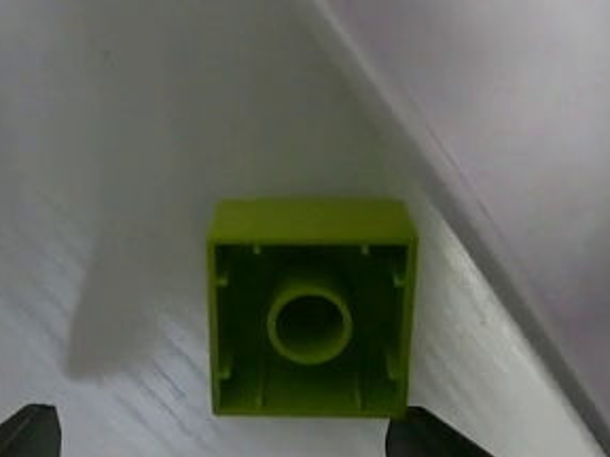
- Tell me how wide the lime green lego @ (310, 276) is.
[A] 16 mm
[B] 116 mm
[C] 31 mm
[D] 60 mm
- C
